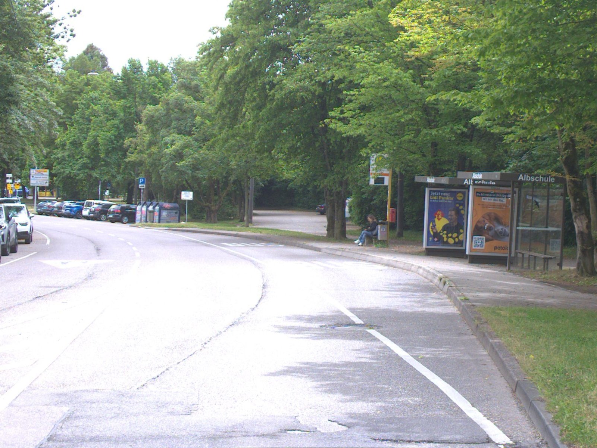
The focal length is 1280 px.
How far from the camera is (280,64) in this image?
5405 centimetres

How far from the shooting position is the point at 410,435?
342 inches

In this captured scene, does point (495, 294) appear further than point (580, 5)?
Yes

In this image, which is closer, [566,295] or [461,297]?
[461,297]

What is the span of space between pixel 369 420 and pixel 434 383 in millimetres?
2059

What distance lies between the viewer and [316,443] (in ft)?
27.3

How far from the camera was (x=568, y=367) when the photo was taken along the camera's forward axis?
11227 millimetres

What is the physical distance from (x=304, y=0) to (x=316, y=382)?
4422 centimetres

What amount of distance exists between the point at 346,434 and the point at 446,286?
16.5 metres

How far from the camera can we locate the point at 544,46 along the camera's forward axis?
19.8 metres

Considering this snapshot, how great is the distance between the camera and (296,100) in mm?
54712

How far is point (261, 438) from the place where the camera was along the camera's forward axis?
848 cm

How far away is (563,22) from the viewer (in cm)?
1854

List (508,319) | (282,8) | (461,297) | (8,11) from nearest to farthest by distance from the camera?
(508,319) → (461,297) → (8,11) → (282,8)

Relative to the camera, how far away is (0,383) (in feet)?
36.1

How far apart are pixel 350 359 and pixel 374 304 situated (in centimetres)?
740

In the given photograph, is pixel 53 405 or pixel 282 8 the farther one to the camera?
pixel 282 8

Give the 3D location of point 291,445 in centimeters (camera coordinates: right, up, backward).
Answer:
(-4, -141, -818)

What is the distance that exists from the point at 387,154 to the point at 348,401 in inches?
1483

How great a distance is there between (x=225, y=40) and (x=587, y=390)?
4989 cm

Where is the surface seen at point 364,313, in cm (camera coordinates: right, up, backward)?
(98, -131, -1888)

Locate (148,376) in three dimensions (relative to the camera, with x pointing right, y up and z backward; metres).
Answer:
(-1.34, -1.35, -11.42)

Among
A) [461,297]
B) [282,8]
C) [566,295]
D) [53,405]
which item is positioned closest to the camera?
[53,405]
